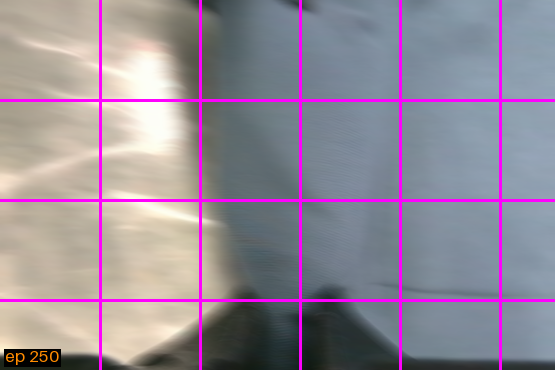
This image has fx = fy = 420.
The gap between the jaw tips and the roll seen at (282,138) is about 5.6 centimeters.
